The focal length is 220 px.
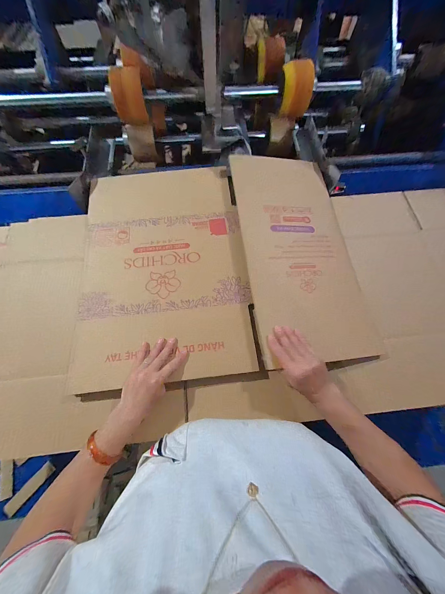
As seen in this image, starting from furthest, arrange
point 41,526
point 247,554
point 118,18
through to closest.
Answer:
point 118,18
point 41,526
point 247,554

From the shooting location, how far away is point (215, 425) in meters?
0.30

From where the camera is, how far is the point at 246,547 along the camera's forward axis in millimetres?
180

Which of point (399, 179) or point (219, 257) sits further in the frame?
point (399, 179)

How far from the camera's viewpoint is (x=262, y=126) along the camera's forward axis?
29.52 inches

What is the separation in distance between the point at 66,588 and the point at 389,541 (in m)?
0.28

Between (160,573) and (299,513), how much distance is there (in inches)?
4.93

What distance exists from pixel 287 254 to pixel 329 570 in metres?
0.45

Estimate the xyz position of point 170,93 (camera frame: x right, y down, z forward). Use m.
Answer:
(-0.142, -0.554, 0.590)

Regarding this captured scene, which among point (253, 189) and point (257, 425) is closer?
point (257, 425)

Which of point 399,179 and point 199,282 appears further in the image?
point 399,179

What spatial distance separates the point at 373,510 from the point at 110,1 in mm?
876

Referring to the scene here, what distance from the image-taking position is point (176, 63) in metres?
0.51

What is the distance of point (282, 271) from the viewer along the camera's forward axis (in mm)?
478

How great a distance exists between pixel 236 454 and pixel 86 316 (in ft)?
1.31

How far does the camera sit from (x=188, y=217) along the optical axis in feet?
1.79

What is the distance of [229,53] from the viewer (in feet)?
2.01

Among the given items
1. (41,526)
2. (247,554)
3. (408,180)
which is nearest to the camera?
(247,554)

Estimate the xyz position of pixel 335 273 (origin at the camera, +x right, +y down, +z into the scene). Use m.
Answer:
(0.253, -0.053, 0.485)

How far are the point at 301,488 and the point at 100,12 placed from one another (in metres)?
0.77

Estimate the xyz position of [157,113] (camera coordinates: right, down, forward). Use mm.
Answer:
(-198, -560, 662)

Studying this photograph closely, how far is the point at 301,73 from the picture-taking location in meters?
0.56

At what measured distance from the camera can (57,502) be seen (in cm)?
29.9
